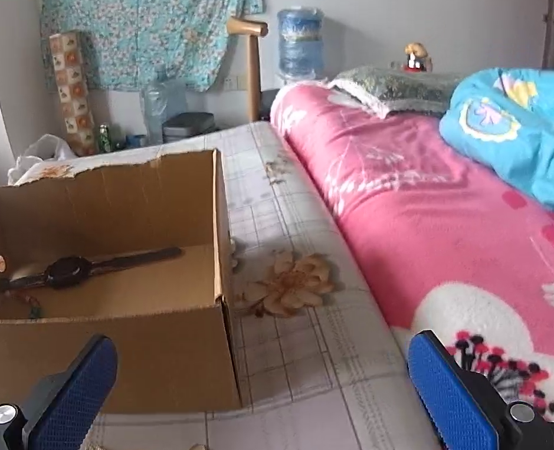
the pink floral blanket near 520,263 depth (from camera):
0.285 m
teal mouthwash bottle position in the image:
no teal mouthwash bottle in view
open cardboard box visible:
Y
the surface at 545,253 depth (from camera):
0.297 m
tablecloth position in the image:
314,440
